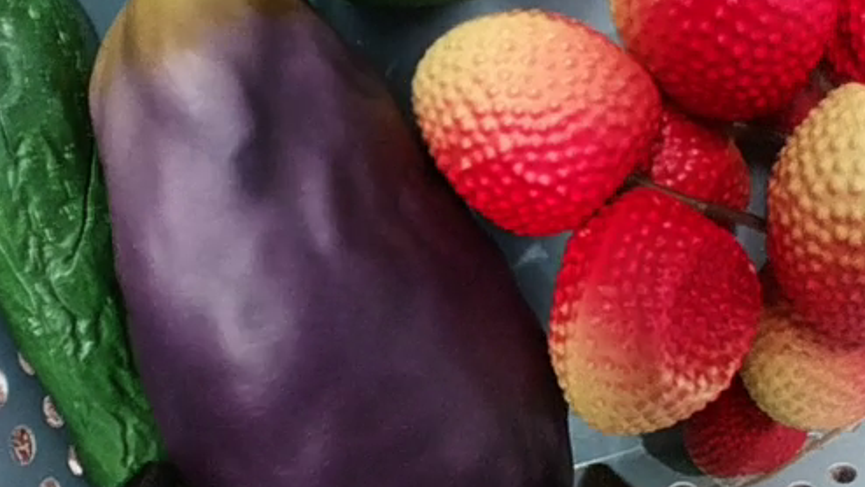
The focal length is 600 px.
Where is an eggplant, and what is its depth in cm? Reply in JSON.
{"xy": [340, 344], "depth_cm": 7.3}
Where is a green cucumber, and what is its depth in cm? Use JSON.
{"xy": [13, 41], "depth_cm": 8.7}
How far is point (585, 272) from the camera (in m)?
0.085
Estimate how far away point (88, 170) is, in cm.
9.6
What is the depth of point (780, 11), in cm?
7.1
